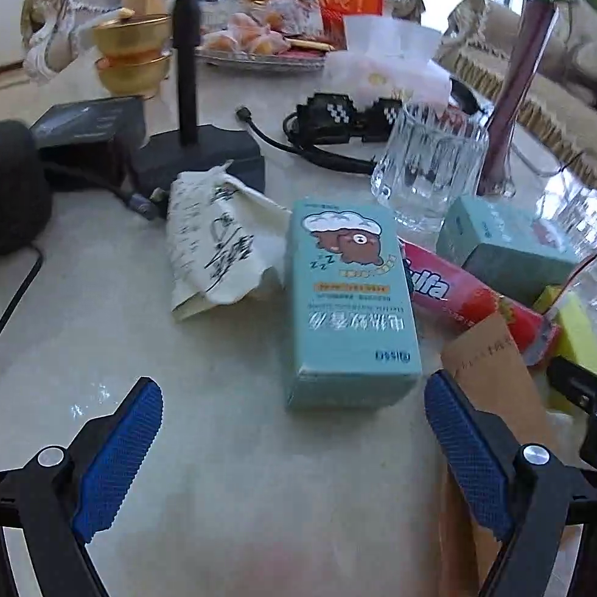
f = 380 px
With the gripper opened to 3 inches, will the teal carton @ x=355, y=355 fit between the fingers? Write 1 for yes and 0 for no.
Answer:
1
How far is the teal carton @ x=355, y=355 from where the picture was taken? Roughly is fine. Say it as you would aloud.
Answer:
Five inches.
